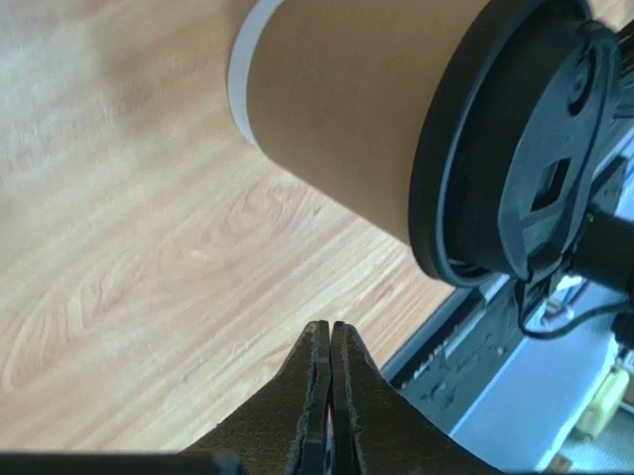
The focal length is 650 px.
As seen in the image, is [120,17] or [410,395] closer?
[120,17]

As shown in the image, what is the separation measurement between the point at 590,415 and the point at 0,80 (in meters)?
4.353

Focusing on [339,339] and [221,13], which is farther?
[221,13]

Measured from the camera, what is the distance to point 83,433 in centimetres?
22.5

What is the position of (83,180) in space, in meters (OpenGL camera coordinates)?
(-0.067, 0.016, -0.189)

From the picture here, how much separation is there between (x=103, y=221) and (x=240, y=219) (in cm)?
5.9

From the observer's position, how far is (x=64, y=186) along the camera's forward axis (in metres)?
0.184

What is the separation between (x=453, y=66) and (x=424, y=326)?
28.7 cm

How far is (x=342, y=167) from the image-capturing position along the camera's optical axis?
186mm

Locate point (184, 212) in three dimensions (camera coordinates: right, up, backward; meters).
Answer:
(-0.045, 0.008, -0.222)

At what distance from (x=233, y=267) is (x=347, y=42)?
0.106m

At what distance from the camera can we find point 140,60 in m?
0.188

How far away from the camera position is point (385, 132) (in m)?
0.169

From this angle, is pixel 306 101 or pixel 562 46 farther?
pixel 306 101

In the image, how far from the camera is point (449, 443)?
0.260 feet

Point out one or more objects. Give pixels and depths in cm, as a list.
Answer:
- cup [360,102]: 17.5 cm

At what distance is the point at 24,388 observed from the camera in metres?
0.200

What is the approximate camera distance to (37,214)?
0.594 ft
